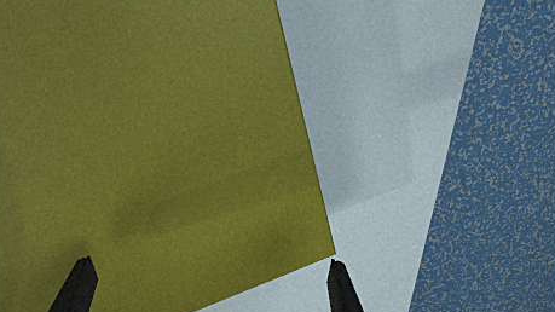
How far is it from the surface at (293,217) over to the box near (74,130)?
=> roughly 0.076 metres
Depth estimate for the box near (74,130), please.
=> roughly 0.115 metres
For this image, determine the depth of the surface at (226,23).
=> roughly 0.116 metres
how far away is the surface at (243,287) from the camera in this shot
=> roughly 0.160 metres
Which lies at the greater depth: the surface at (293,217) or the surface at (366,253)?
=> the surface at (366,253)
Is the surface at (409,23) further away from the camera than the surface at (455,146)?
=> nope
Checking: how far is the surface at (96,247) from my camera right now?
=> roughly 0.134 metres
